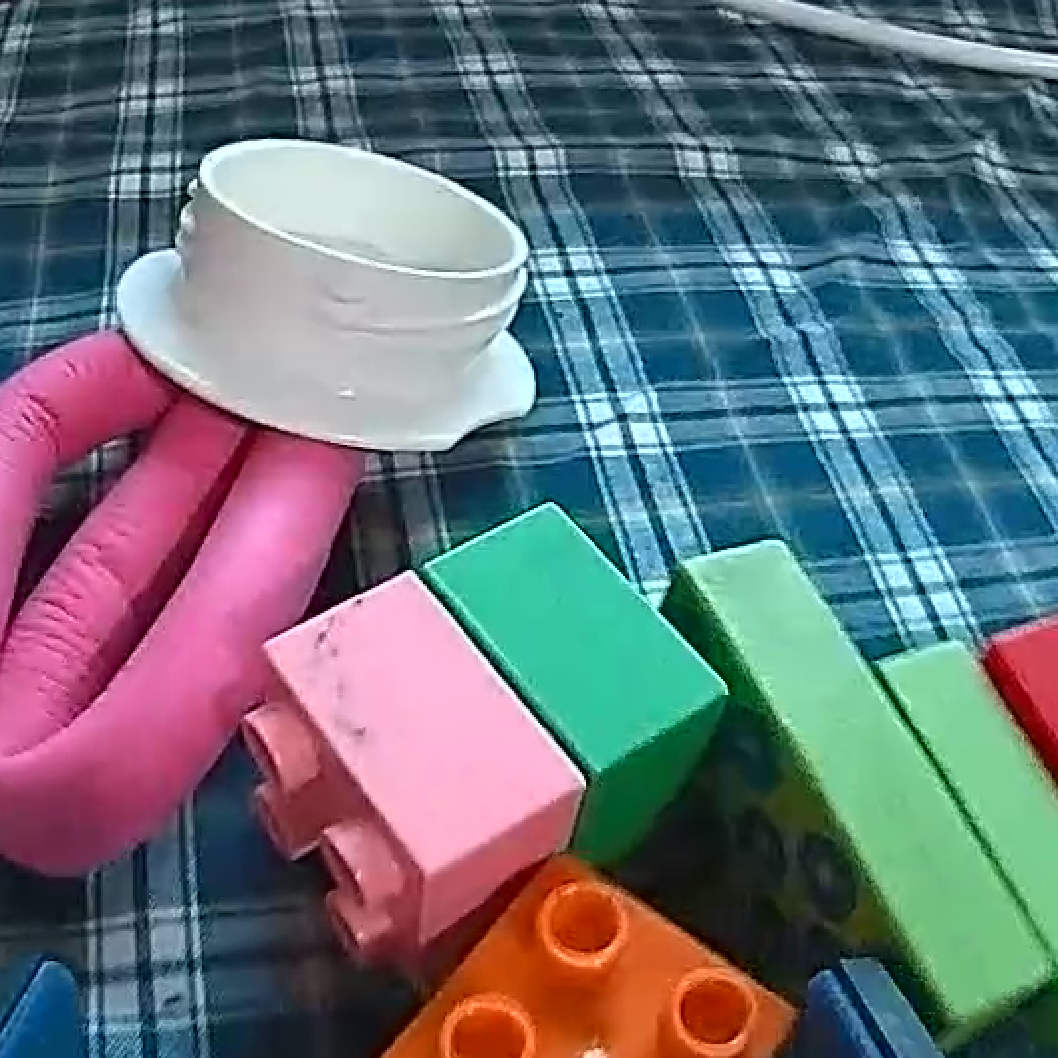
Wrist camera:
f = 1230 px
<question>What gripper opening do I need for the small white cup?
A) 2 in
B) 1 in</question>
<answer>A</answer>
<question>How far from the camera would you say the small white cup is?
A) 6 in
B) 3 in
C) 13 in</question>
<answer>A</answer>
